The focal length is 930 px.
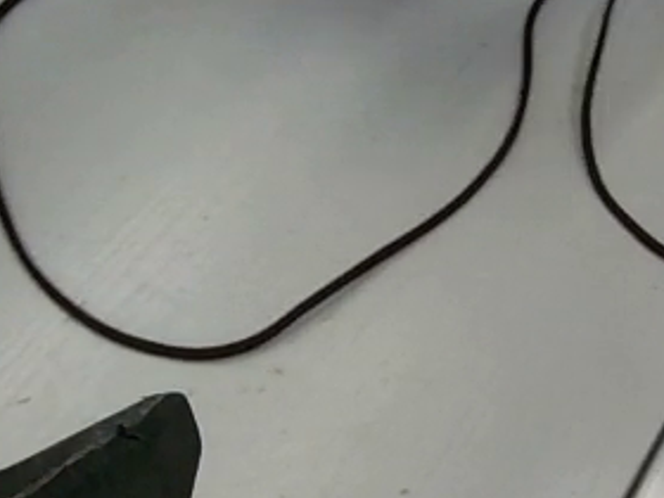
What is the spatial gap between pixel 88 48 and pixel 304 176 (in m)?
0.11

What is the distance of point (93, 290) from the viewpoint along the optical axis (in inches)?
14.54

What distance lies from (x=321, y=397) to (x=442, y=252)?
0.08 metres

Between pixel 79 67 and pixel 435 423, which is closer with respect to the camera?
pixel 435 423

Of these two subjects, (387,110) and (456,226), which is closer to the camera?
(456,226)

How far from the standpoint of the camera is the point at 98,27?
16.95 inches

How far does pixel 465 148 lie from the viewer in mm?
406

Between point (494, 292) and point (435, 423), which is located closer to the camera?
point (435, 423)

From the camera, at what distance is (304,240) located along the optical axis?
38.2cm

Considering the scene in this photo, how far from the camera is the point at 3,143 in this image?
40.0cm

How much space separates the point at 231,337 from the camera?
361 millimetres

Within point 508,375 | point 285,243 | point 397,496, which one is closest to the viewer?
point 397,496

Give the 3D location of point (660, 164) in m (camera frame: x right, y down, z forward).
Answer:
(0.147, -0.038, 0.405)

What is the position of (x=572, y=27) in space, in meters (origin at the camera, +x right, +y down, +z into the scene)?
(0.115, -0.106, 0.441)

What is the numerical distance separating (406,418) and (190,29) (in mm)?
202

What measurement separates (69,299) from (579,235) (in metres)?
0.20

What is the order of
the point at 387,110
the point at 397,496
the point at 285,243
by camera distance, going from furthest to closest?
the point at 387,110 > the point at 285,243 > the point at 397,496

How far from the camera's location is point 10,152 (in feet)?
1.31

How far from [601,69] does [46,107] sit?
244 millimetres

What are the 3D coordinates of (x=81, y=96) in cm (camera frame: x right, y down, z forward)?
(-10.2, -6.3, 41.3)

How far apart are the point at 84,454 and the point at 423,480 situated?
0.23m

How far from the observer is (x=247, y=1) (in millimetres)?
441

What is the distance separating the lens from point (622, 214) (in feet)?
1.28
